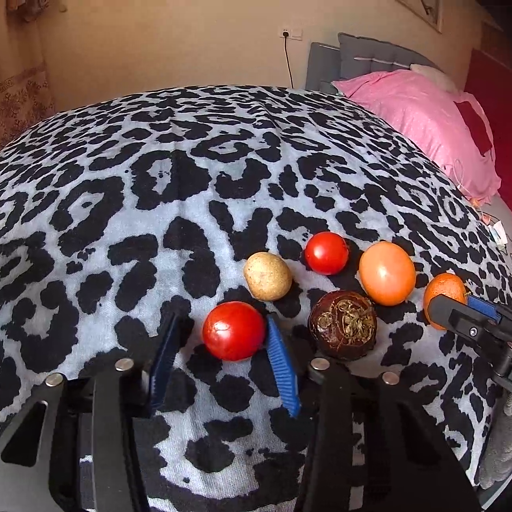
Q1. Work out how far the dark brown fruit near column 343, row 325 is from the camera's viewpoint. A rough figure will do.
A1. The depth is 11 cm.

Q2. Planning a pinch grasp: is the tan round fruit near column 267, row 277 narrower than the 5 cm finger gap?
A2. yes

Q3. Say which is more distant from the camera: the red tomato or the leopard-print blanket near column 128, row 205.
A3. The leopard-print blanket is the farther one.

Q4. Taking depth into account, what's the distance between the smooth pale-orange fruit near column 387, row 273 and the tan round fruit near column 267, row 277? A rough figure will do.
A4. 7 cm or so.

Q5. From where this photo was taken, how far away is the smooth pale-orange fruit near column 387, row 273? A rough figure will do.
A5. 12 cm from the camera.

